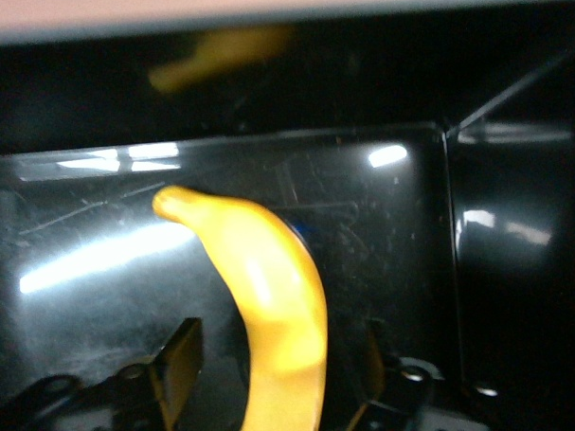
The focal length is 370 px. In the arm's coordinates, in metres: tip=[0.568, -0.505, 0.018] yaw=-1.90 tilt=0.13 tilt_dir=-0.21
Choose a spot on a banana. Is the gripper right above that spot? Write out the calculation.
Banana: at (268, 270)
Spot straight below the gripper: (283, 346)
Offset right in the image ≈ -0.004 m
Offset up in the image ≈ 0.037 m
Image right, in the arm's axes = (cos(yaw), sin(yaw)) = (cos(-1.90), sin(-1.90)) = (-0.323, -0.946)
Image up, in the arm's axes = (-sin(yaw), cos(yaw)) = (0.946, -0.323)
Move = offset right · image right + offset up · image up = -0.004 · (-0.323, -0.946) + 0.037 · (0.946, -0.323) = (0.036, -0.008) m
Target = tip + move = (0.568, -0.505) + (0.036, -0.008) = (0.604, -0.513) m
Length of the move = √(0.036² + (-0.008)²) = 0.037 m
Lined up (within 0.02 m)? 0.037 ≥ 0.02, so no
